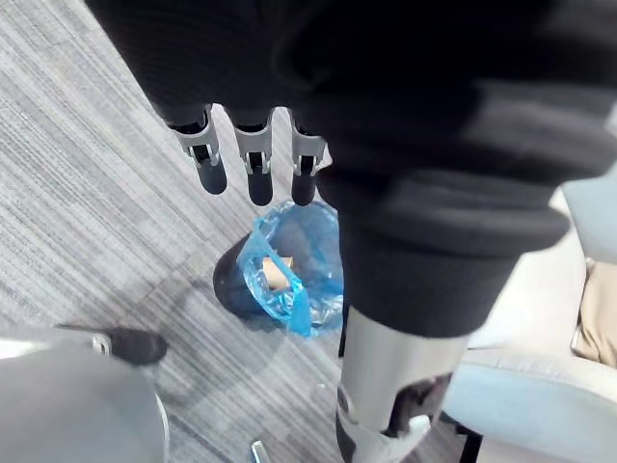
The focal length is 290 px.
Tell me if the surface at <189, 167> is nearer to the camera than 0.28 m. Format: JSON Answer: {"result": false}
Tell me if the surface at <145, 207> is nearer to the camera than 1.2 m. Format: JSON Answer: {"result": true}
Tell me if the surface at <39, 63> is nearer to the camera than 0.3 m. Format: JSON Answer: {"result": false}
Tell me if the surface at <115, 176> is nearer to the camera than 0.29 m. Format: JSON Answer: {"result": false}
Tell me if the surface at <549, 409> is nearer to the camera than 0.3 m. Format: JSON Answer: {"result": false}
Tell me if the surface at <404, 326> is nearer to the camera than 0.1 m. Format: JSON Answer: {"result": true}
